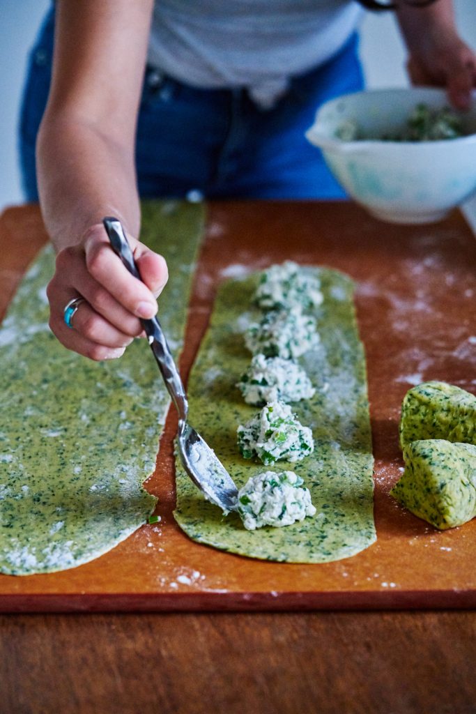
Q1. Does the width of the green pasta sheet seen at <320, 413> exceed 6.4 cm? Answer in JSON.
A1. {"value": true}

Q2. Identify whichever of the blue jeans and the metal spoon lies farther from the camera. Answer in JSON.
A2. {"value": "blue jeans"}

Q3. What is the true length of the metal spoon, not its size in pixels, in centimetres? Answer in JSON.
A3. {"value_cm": 20.1}

